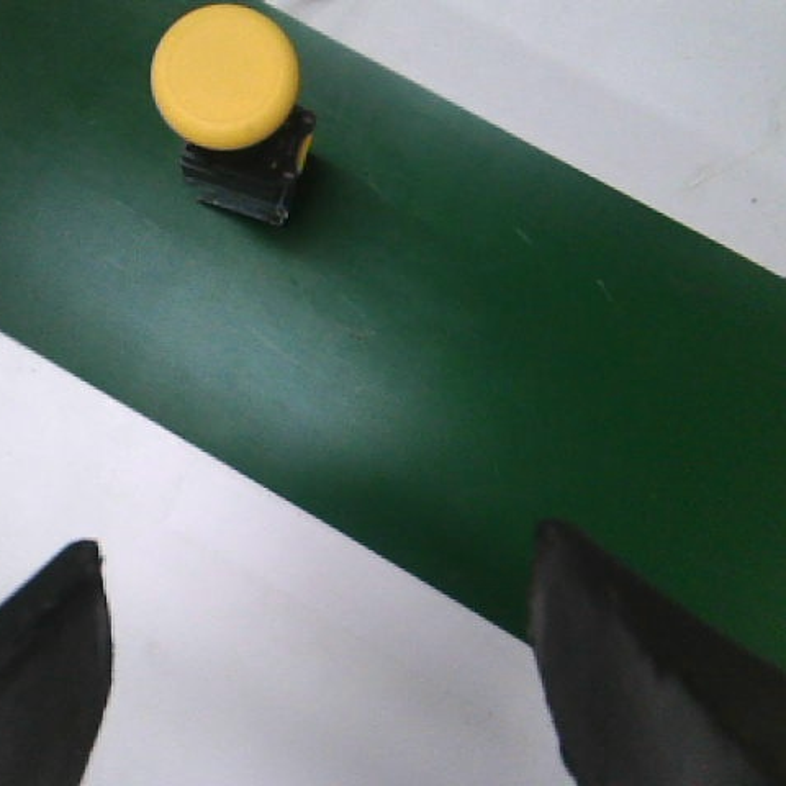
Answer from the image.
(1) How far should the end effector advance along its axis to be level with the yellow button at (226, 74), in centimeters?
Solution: 11.4 centimeters
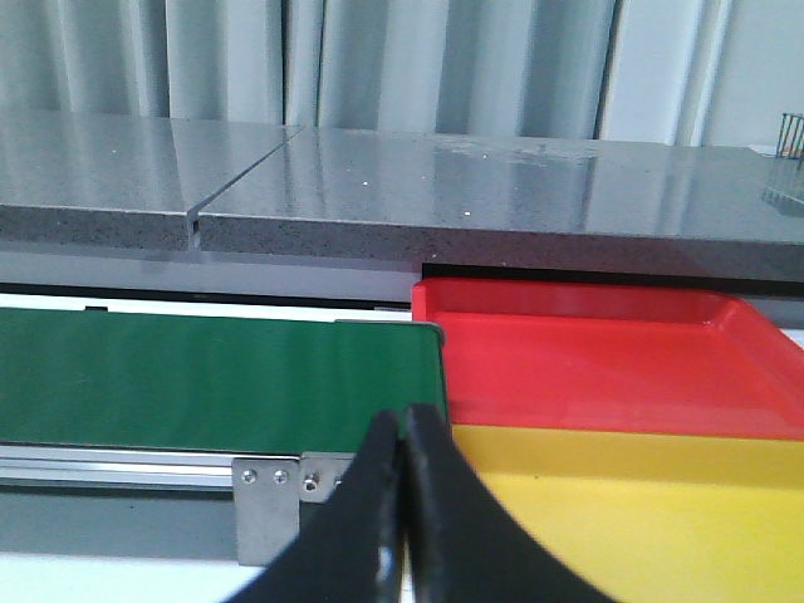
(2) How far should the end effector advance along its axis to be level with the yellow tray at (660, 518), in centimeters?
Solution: 20.0 centimeters
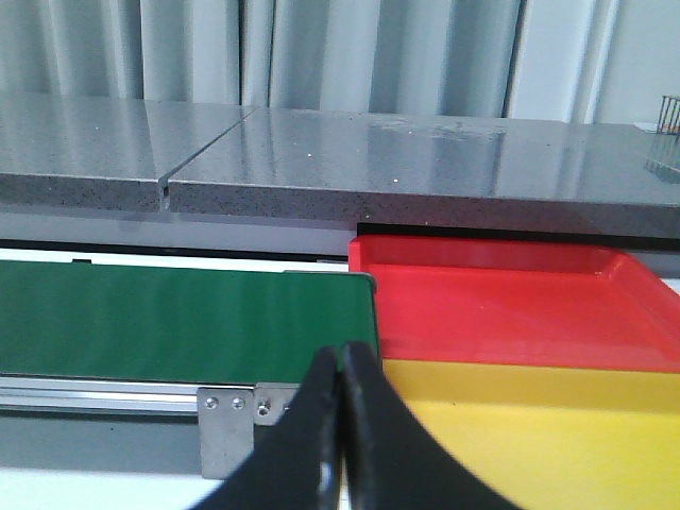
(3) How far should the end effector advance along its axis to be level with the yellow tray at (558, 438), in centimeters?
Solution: 20.0 centimeters
